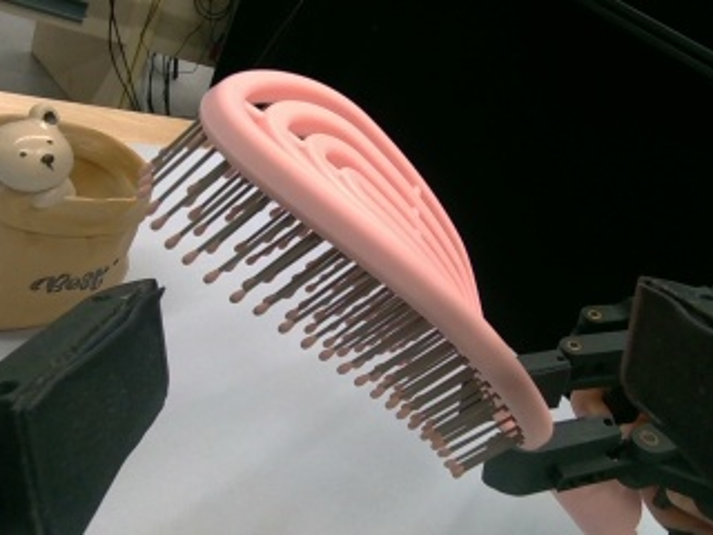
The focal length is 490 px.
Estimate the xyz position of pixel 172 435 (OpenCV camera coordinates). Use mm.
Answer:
(-86, 79, 223)

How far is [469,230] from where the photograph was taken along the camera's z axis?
4.027 ft

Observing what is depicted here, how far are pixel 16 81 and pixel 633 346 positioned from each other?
6.497 ft

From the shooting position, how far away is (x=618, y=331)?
192 millimetres

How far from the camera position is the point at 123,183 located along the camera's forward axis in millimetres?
246

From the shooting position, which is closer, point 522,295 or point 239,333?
point 239,333

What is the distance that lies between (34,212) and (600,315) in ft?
0.750

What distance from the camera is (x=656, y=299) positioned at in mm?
83

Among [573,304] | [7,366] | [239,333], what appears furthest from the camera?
[573,304]

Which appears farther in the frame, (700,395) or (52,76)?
(52,76)

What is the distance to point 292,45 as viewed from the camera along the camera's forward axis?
52.77 inches

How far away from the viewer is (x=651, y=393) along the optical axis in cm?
8.5

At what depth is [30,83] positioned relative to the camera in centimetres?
158.2

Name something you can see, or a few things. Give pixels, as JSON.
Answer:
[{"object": "brush", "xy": [350, 235]}]

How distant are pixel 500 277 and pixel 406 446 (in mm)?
944

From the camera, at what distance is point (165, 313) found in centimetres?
27.9

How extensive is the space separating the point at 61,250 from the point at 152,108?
68.36 inches

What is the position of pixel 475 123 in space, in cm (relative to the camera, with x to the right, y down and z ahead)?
(29.0, -35.0, 118.4)
